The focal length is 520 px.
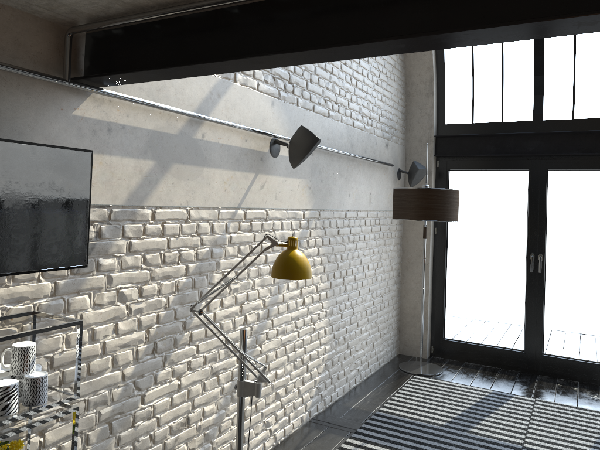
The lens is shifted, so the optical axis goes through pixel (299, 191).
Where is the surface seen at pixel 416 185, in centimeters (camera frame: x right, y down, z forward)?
(140, -7, 624)

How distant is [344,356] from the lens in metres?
4.83

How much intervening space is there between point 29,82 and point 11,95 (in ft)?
0.32

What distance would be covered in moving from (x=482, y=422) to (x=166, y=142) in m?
3.49

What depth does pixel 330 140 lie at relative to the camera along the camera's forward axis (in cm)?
446

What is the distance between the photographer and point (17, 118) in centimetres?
201

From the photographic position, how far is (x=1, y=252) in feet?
5.17

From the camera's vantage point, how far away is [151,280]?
266 centimetres

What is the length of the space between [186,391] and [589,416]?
12.0 feet

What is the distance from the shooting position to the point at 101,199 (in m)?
2.36

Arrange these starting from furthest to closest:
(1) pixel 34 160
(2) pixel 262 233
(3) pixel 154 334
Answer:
(2) pixel 262 233
(3) pixel 154 334
(1) pixel 34 160

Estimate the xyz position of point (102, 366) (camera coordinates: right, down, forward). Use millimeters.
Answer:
(-909, 808, 2390)

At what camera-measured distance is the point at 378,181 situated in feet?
18.1

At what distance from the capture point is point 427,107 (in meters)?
6.19

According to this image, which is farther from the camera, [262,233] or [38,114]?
[262,233]

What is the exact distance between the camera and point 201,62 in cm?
187

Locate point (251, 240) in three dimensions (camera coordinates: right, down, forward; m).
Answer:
(-0.32, 0.33, 3.43)

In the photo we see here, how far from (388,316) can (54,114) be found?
4.58m

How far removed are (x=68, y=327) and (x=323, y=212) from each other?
248cm

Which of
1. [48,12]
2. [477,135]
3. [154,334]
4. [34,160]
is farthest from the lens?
[477,135]

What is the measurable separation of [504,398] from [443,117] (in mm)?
3146

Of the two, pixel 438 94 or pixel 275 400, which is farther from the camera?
pixel 438 94

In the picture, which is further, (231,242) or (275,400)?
(275,400)
